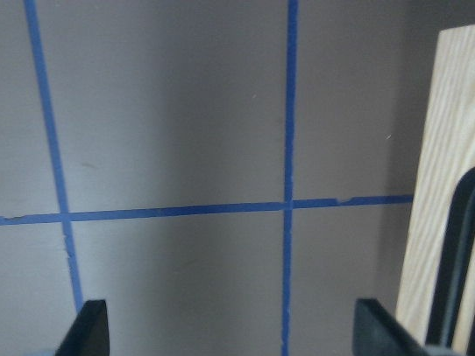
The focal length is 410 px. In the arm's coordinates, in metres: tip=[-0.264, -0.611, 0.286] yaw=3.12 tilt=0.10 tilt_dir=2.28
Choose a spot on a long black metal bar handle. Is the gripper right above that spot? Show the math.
Long black metal bar handle: at (460, 229)
Spot straight below the gripper: (200, 171)
Gap right in the image: about 0.124 m
Gap up in the image: about 0.012 m (measured parallel to the ground, though from here the point appears below the landing spot)
Image right, in the arm's axes = (cos(yaw), sin(yaw)) = (cos(3.12), sin(3.12)) = (-1.000, 0.022)
Image up, in the arm's axes = (-sin(yaw), cos(yaw)) = (-0.022, -1.000)
Move = gap right * image right + gap up * image up = 0.124 * (-1.000, 0.022) + 0.012 * (-0.022, -1.000) = (-0.124, -0.009) m
Goal = tip + move = (-0.264, -0.611) + (-0.124, -0.009) = (-0.388, -0.620) m
Length of the move = sqrt((-0.124)^2 + (-0.009)^2) = 0.124 m
Lined up (within 0.02 m)? 0.124 >= 0.02, so no
